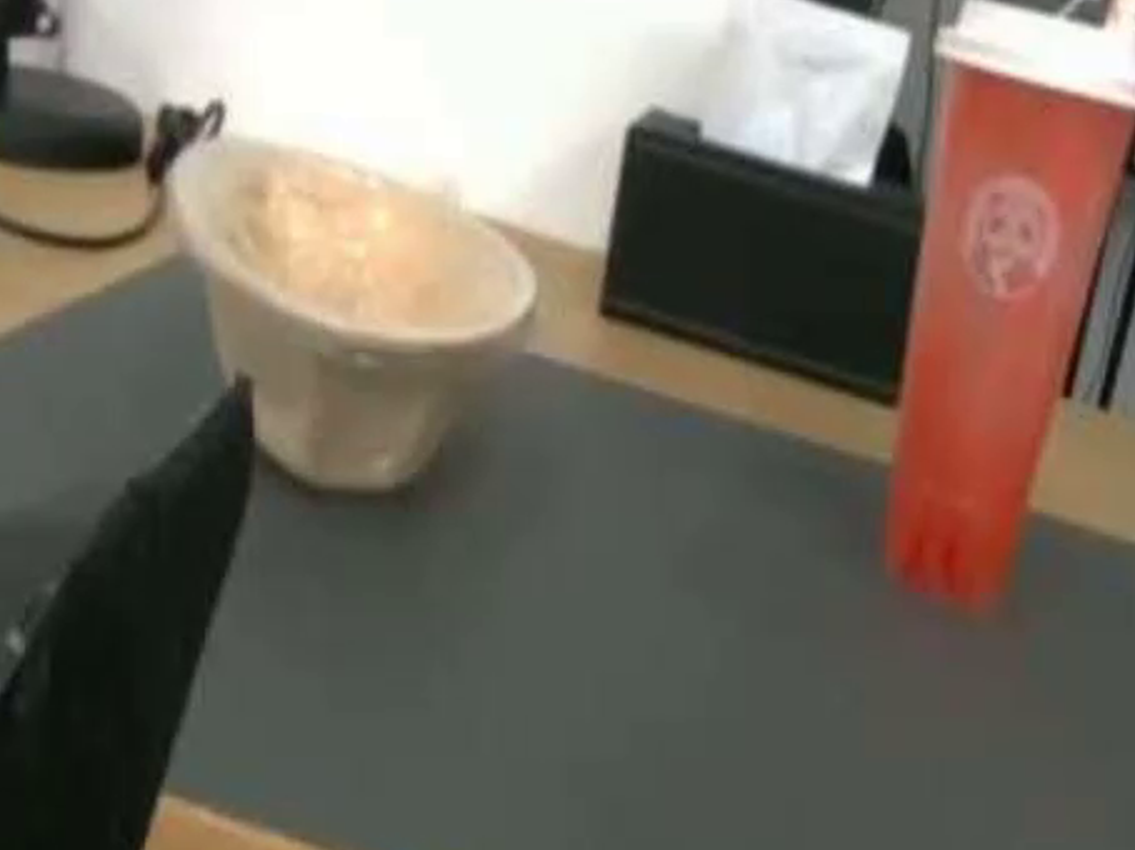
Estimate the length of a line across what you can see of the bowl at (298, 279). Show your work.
Physical size ≈ 13.6 cm
Edges: (167, 179), (461, 404)
Apparent size = √((461 - 167)² + (404 - 179)²) = 370 px
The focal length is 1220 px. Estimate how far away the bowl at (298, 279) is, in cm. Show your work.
Depth = focal length × physical size / apparent size = 1220 × 13.6 / 370 = 44.8 cm
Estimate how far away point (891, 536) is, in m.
0.542
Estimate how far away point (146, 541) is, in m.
0.103
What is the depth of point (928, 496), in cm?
52.1
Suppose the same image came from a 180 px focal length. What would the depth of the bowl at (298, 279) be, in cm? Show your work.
Depth = focal length × physical size / apparent size = 180 × 13.6 / 370 = 6.6 cm
